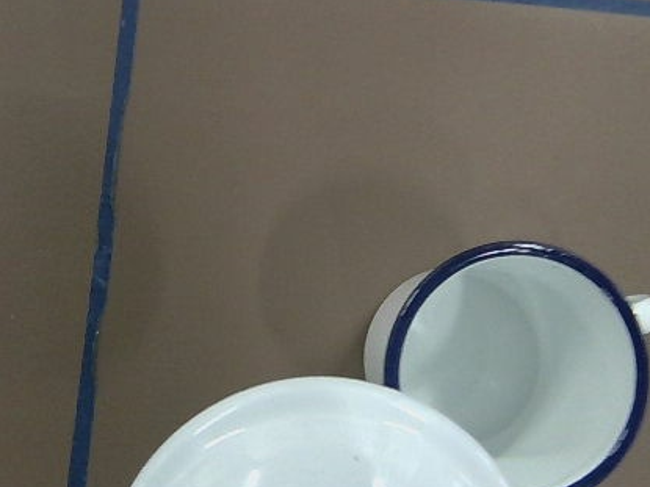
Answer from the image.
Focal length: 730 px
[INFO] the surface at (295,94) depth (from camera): 40.5 centimeters.
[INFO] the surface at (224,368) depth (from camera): 39.0 centimeters.
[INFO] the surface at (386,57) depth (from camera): 41.2 centimeters.
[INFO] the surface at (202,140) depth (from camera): 39.8 centimeters.
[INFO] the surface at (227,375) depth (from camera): 39.0 centimeters.
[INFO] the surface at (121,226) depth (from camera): 39.0 centimeters.
